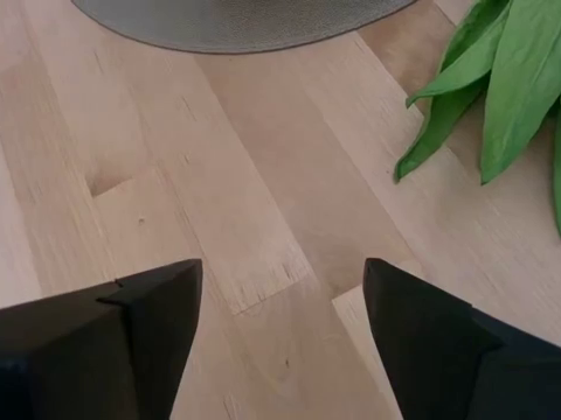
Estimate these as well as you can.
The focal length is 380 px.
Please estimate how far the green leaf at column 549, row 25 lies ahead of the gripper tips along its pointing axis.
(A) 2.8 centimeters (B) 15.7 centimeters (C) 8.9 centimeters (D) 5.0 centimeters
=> C
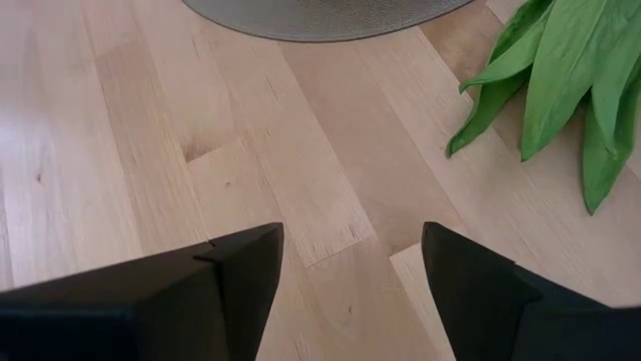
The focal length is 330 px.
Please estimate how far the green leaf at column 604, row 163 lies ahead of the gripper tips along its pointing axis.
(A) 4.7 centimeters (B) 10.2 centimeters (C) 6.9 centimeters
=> C
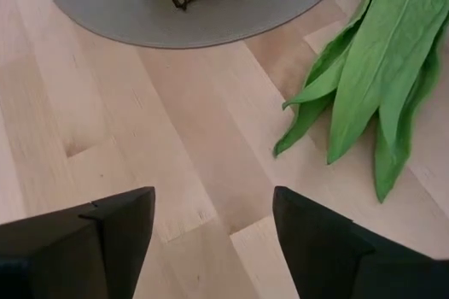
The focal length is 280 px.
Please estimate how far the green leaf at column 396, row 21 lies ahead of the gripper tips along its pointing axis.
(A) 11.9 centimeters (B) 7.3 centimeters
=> A
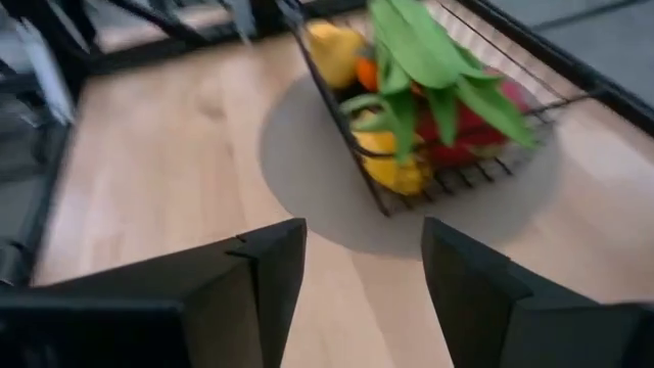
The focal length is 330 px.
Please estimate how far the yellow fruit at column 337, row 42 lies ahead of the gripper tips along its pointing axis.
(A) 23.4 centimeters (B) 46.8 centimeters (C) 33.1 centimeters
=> C
